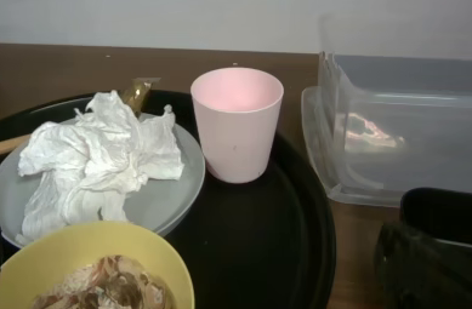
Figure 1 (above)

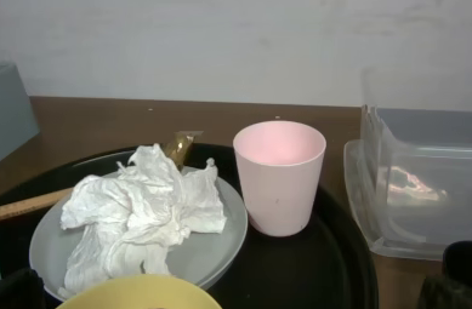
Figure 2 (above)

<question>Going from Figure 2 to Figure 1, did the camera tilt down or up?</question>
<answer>Down</answer>
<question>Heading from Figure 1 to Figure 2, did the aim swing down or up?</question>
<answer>Up</answer>
